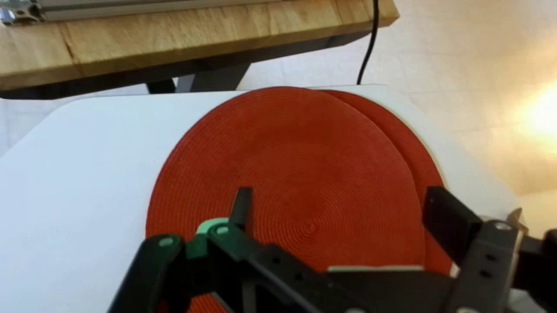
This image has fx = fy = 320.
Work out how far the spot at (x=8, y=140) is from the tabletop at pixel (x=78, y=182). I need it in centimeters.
Roughly 99.3 centimeters in a straight line.
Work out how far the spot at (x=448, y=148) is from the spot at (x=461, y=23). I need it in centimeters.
Roughly 190.6 centimeters in a straight line.
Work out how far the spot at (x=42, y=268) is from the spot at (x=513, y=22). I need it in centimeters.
Roughly 288.5 centimeters in a straight line.
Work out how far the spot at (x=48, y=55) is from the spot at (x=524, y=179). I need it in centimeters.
Roughly 229.5 centimeters in a straight line.
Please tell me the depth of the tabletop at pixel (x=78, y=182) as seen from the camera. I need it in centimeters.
Estimated at 31.8 centimeters.
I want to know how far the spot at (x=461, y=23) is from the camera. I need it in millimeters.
Estimated at 2014 millimeters.
